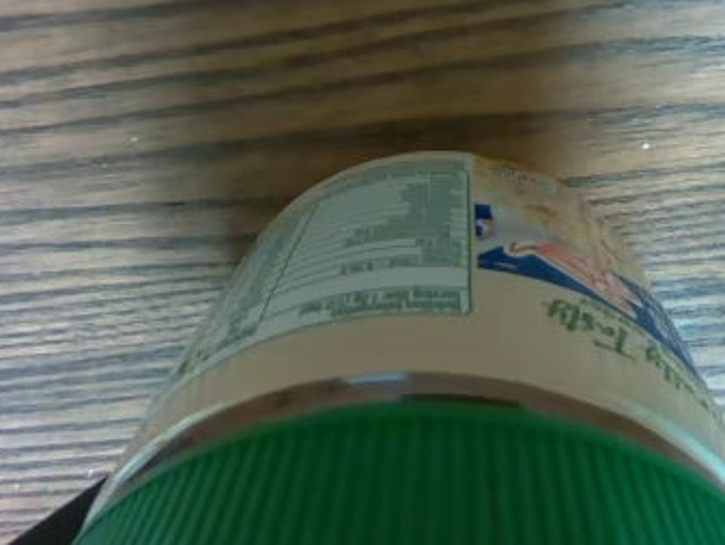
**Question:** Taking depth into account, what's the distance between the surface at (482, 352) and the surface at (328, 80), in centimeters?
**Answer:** Looks like 5.5 centimeters.

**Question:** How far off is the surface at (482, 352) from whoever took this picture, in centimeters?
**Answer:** Looks like 6.3 centimeters.

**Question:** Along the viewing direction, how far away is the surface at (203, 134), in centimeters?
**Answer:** 10.8 centimeters.

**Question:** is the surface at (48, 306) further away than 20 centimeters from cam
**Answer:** no

